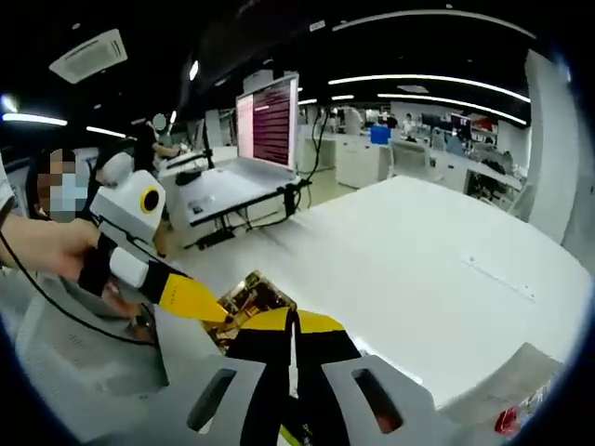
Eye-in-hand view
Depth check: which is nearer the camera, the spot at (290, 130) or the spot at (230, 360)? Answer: Should be the spot at (230, 360).
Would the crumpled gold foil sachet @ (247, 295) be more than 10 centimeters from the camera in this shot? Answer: yes
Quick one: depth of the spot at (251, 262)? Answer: Depth: 40.4 centimeters.
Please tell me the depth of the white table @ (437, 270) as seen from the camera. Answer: The white table @ (437, 270) sits about 32.2 centimeters away.
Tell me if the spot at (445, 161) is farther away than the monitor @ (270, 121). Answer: yes
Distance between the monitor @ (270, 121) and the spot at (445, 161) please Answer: About 213.1 centimeters apart.
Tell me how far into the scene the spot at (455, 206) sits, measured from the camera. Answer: 58.3 centimeters from the camera.
